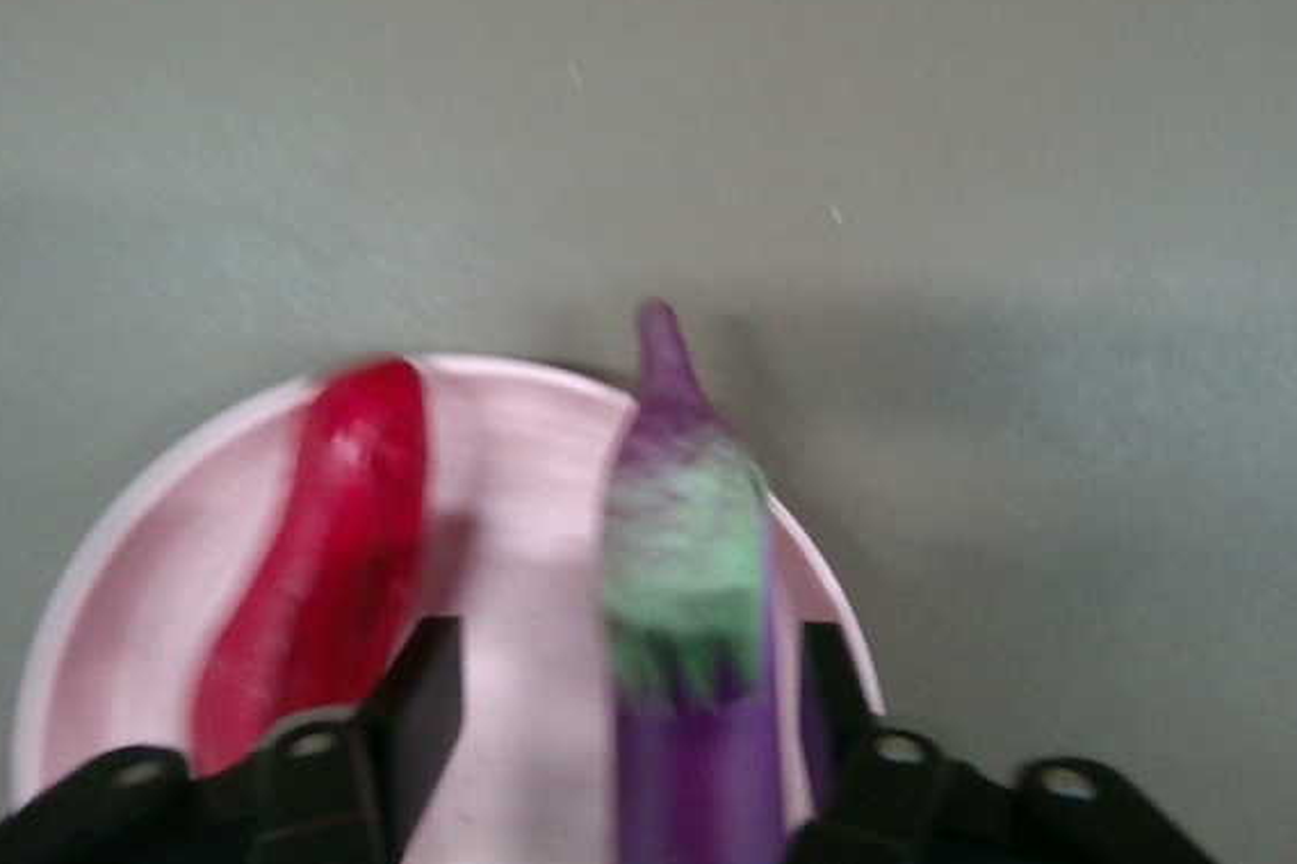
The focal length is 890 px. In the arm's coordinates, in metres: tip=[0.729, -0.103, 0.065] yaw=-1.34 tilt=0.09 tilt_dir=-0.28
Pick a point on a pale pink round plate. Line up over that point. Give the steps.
Pale pink round plate: pixel (520, 534)
Going straight down, the gripper lands at: (628, 694)
Offset right in the picture ~ -0.027 m
Offset up in the picture ~ 0.019 m
Picture right, in the arm's axes = (cos(yaw), sin(yaw)) = (cos(-1.34), sin(-1.34)) = (0.229, -0.973)
Picture up, in the arm's axes = (-sin(yaw), cos(yaw)) = (0.973, 0.229)
Move = offset right * picture right + offset up * picture up = -0.027 * (0.229, -0.973) + 0.019 * (0.973, 0.229) = (0.012, 0.031) m
Goal = tip + move = (0.729, -0.103) + (0.012, 0.031) = (0.741, -0.072) m
Distance to move = sqrt(0.012**2 + 0.031**2) = 0.033 m
Lined up before moving (within 0.02 m)? 0.033 >= 0.02, so no
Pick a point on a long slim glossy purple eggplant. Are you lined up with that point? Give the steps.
Long slim glossy purple eggplant: pixel (682, 650)
Going straight down, the gripper lands at: (628, 694)
Offset right in the picture ~ 0.010 m
Offset up in the picture ~ 0.016 m
Picture right, in the arm's axes = (cos(yaw), sin(yaw)) = (cos(-1.34), sin(-1.34)) = (0.229, -0.973)
Picture up, in the arm's axes = (-sin(yaw), cos(yaw)) = (0.973, 0.229)
Move = offset right * picture right + offset up * picture up = 0.010 * (0.229, -0.973) + 0.016 * (0.973, 0.229) = (0.018, -0.006) m
Goal = tip + move = (0.729, -0.103) + (0.018, -0.006) = (0.747, -0.109) m
Distance to move = sqrt(0.018**2 + (-0.006)**2) = 0.019 m
Lined up (within 0.02 m)? 0.019 < 0.02, so yes
